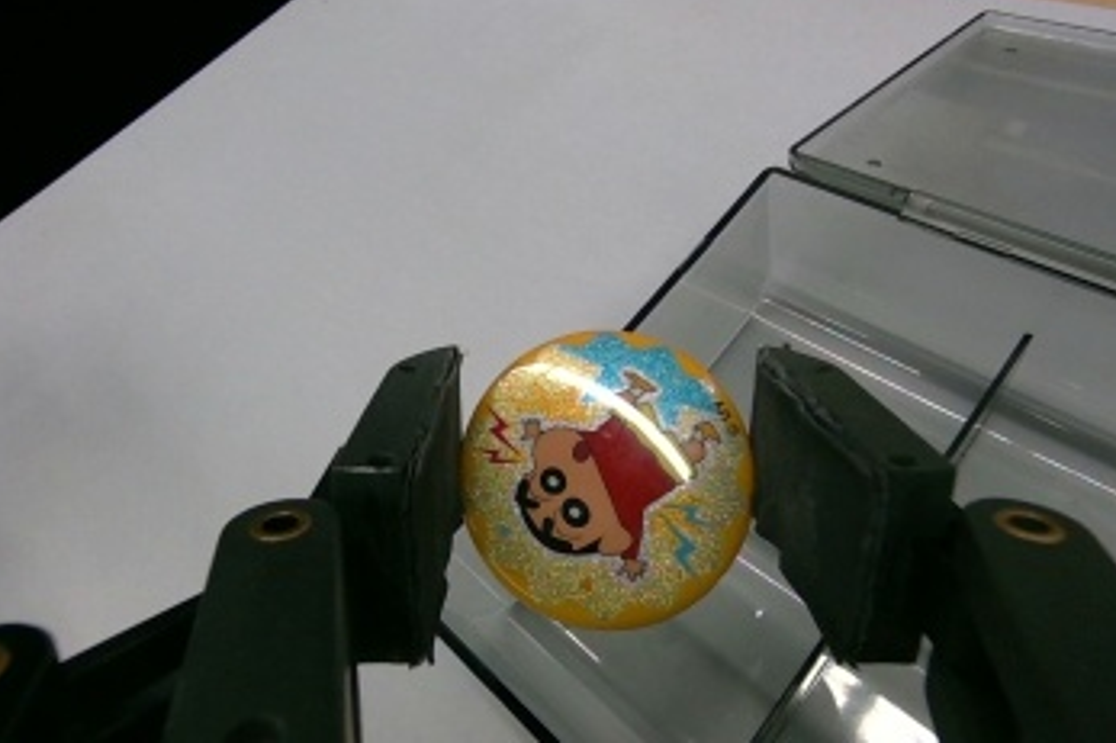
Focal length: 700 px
The real width of the glittery round cartoon badge at column 606, row 448 is roughly 3.7 cm.
